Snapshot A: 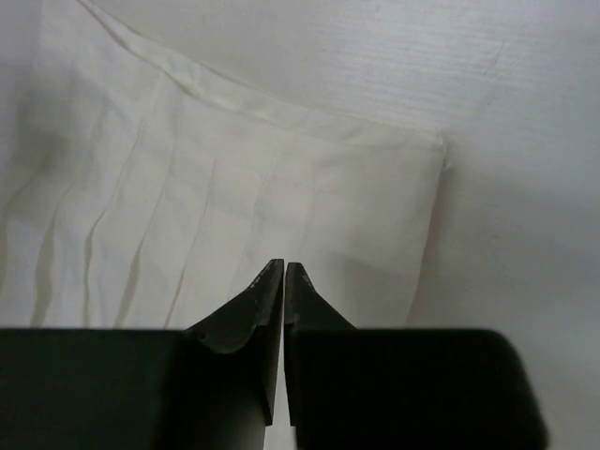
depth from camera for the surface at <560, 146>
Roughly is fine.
About 7 inches.
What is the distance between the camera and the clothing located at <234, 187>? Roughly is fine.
About 10 inches.
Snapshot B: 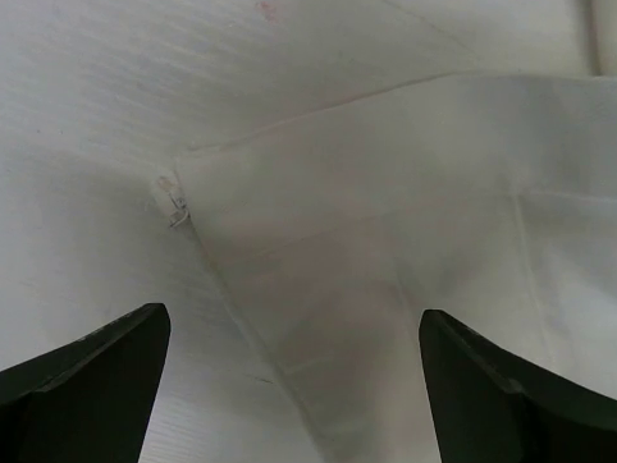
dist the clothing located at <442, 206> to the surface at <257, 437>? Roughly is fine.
About 5 inches.
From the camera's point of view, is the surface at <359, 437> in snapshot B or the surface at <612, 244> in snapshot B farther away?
The surface at <359, 437> in snapshot B.
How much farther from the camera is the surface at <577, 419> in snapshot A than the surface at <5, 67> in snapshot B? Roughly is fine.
3 inches.
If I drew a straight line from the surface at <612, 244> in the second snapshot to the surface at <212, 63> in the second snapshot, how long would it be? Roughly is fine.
About 5 inches.
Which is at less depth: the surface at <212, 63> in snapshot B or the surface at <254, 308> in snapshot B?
The surface at <212, 63> in snapshot B.
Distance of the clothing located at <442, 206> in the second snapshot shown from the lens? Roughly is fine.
About 6 inches.
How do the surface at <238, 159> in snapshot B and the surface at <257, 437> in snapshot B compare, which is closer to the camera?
The surface at <238, 159> in snapshot B.
